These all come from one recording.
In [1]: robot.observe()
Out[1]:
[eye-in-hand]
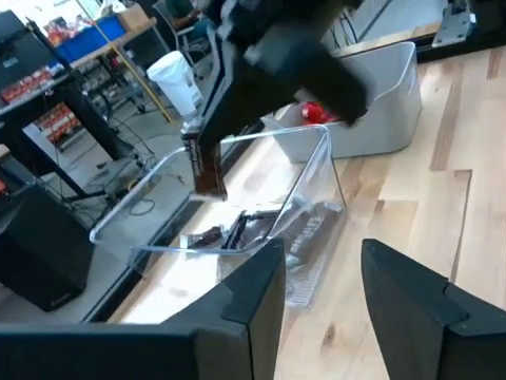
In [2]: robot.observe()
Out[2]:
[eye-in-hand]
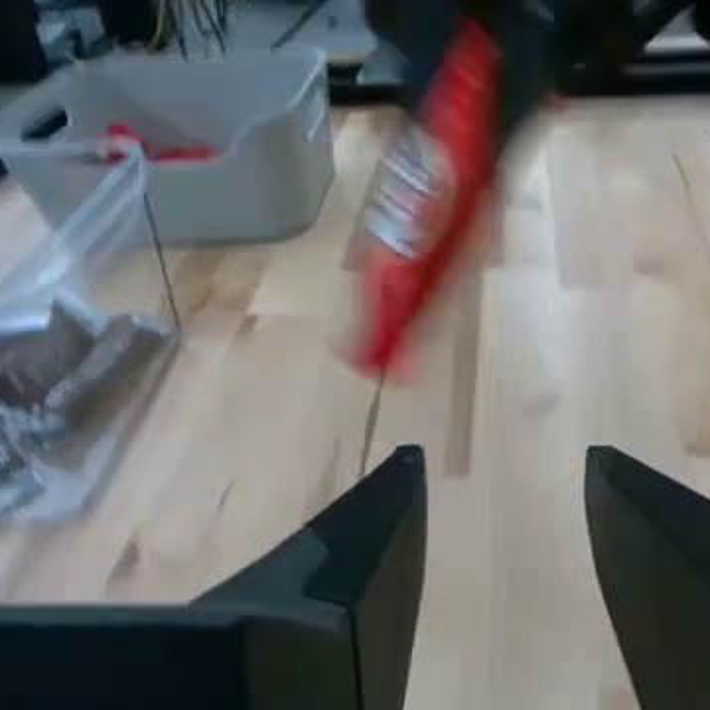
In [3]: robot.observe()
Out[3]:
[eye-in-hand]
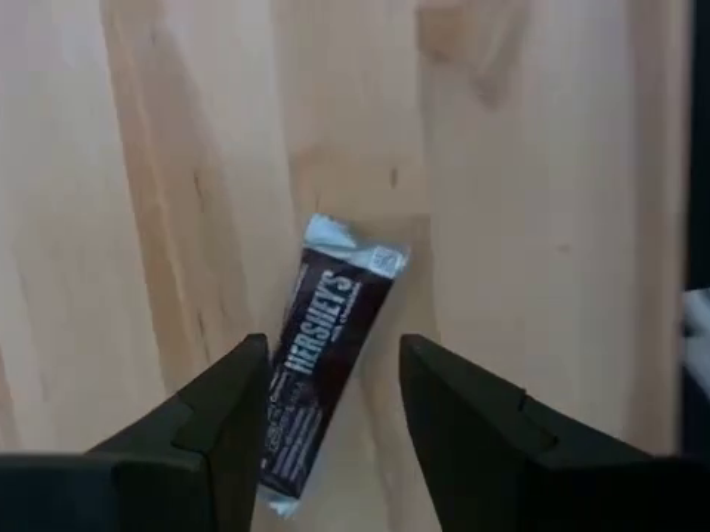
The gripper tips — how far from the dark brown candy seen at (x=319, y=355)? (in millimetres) 27
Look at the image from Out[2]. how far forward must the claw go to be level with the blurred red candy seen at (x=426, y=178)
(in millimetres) 40
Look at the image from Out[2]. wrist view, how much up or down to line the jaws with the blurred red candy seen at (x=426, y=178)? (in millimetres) up by 46
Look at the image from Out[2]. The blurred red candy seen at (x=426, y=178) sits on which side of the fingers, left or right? left
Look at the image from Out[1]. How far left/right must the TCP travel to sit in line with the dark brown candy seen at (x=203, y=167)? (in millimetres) left by 78
